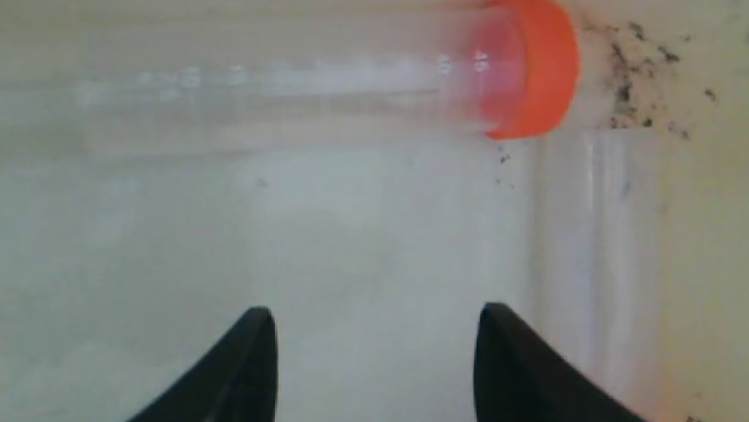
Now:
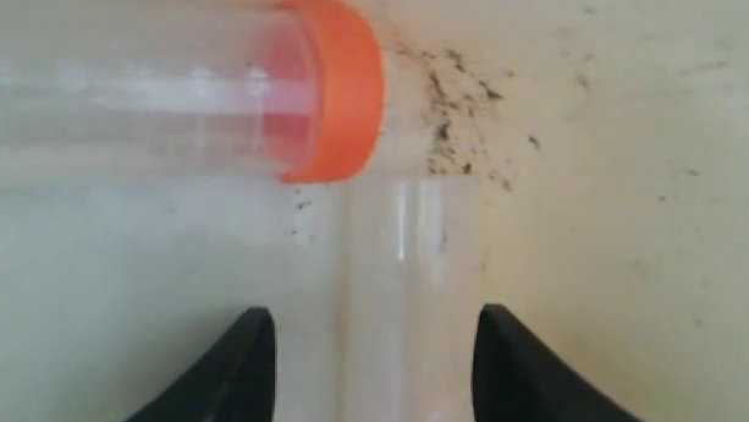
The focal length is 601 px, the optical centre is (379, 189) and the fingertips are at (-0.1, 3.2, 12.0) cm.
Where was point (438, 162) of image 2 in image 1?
[619, 119]
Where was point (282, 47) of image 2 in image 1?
[493, 34]
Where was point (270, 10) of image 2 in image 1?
[484, 7]
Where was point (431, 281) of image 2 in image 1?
[615, 225]
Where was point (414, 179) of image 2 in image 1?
[599, 137]
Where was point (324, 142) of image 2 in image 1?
[527, 105]
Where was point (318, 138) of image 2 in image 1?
[522, 102]
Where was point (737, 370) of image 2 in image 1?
out of view
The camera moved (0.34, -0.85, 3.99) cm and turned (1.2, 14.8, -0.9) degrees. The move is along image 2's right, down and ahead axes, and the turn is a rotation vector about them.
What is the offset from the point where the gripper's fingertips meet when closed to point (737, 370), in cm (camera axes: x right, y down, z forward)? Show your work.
Match in image 1: out of view, so can't triangulate
Depth by eye ≈ 10.1 cm
Right of the camera = (x − centre x) × depth ÷ focal length = (737 − 379) × 10.1 ÷ 601 = 6.0 cm
Down from the camera = (y − centre y) × depth ÷ focal length = (370 − 189) × 10.1 ÷ 601 = 3.0 cm
Offset = (right, down, depth) − fingertips = (6.0, 3.0, 10.1) − (-0.1, 3.2, 12.0) = (6.1, -0.2, -1.9) cm
Between the fingers? no
